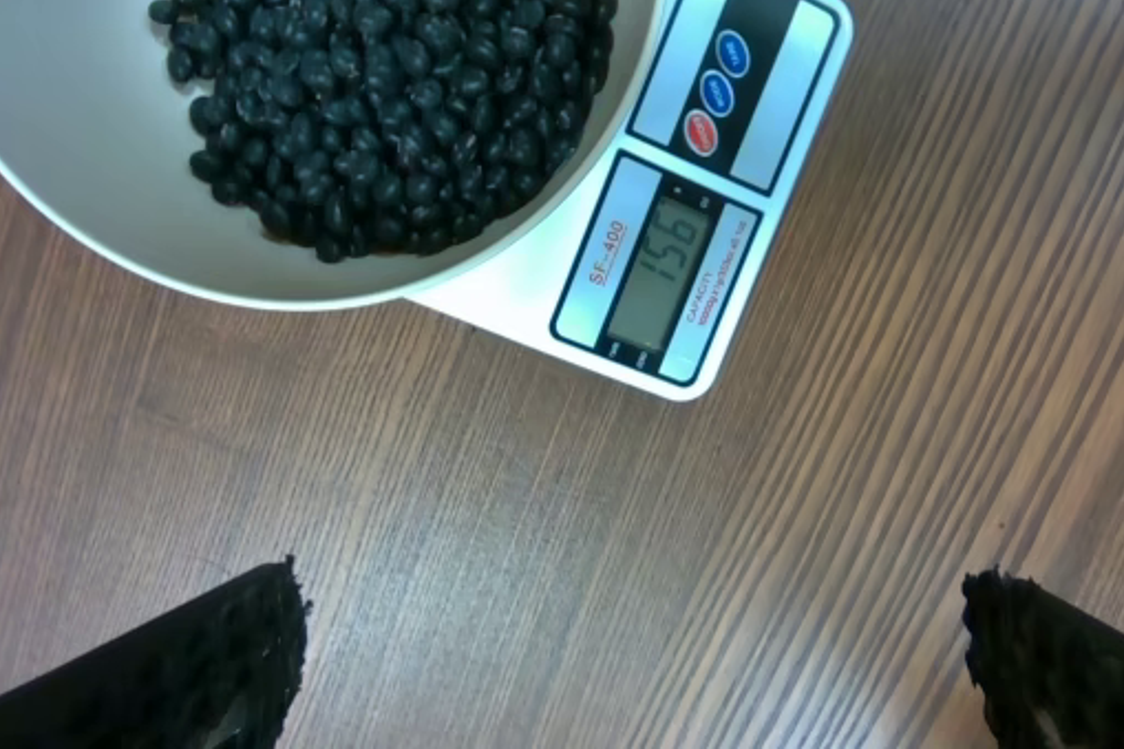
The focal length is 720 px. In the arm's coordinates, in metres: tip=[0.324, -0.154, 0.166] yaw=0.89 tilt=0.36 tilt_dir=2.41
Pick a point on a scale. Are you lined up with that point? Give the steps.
Scale: pixel (619, 288)
Spot straight below the gripper: (641, 399)
Gap right in the picture ≈ -0.008 m
Gap up in the picture ≈ 0.042 m
Picture right, in the arm's axes = (cos(yaw), sin(yaw)) = (cos(0.89), sin(0.89)) = (0.629, 0.777)
Picture up, in the arm's axes = (-sin(yaw), cos(yaw)) = (-0.777, 0.629)
Move = gap right * picture right + gap up * picture up = -0.008 * (0.629, 0.777) + 0.042 * (-0.777, 0.629) = (-0.038, 0.020) m
Goal = tip + move = (0.324, -0.154) + (-0.038, 0.020) = (0.286, -0.134) m
Distance to move = sqrt((-0.038)^2 + 0.020^2) = 0.043 m
Lined up (within 0.02 m)? 0.043 >= 0.02, so no
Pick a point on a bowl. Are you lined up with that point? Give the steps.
Bowl: pixel (65, 98)
Spot straight below the gripper: (641, 399)
Gap right in the picture ≈ -0.147 m
Gap up in the picture ≈ 0.089 m
Picture right, in the arm's axes = (cos(yaw), sin(yaw)) = (cos(0.89), sin(0.89)) = (0.629, 0.777)
Picture up, in the arm's axes = (-sin(yaw), cos(yaw)) = (-0.777, 0.629)
Move = gap right * picture right + gap up * picture up = -0.147 * (0.629, 0.777) + 0.089 * (-0.777, 0.629) = (-0.162, -0.058) m
Goal = tip + move = (0.324, -0.154) + (-0.162, -0.058) = (0.162, -0.212) m
Distance to move = sqrt((-0.162)^2 + (-0.058)^2) = 0.172 m
Lined up (within 0.02 m)? 0.172 >= 0.02, so no
